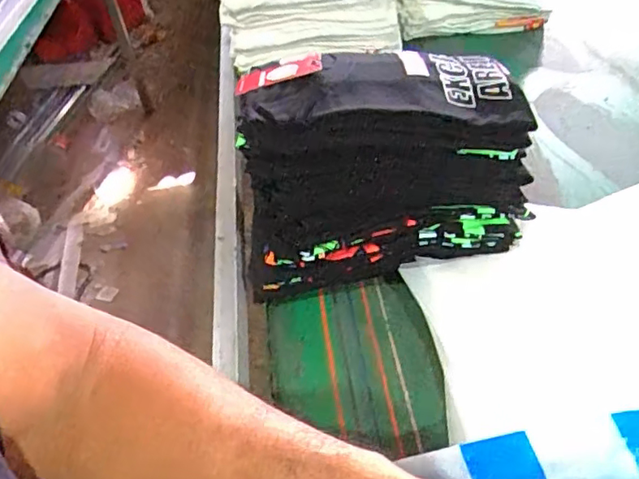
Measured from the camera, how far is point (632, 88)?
0.876 metres

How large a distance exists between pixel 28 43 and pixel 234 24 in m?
0.841

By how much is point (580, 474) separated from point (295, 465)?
22.6 cm

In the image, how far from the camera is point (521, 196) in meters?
0.613

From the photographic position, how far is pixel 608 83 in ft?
2.914

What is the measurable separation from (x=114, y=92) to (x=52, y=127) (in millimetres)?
312

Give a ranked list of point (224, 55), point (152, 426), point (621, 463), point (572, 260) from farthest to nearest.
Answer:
point (224, 55) > point (572, 260) > point (621, 463) > point (152, 426)

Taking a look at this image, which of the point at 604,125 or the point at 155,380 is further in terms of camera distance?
the point at 604,125

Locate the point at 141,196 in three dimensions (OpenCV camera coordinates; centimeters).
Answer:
(-68.3, -16.7, 225.2)

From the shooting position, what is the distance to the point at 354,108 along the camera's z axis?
1.765 ft

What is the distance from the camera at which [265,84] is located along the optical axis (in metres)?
0.598

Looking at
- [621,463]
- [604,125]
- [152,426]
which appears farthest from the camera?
[604,125]

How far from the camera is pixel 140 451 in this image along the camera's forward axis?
33.5 cm

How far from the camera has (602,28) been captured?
3.917 ft

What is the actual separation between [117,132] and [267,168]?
2.331 m

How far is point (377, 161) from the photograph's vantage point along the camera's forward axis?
1.866 ft

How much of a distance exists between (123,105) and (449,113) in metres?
2.309

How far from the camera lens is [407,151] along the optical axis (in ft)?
1.863

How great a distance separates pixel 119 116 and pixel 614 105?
7.447 feet

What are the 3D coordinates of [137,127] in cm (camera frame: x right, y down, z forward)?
(-80.5, -49.9, 259.5)

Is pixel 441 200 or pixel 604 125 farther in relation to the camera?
pixel 604 125

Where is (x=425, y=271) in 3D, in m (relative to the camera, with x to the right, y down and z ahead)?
(0.115, 0.035, 0.614)

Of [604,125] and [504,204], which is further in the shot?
[604,125]
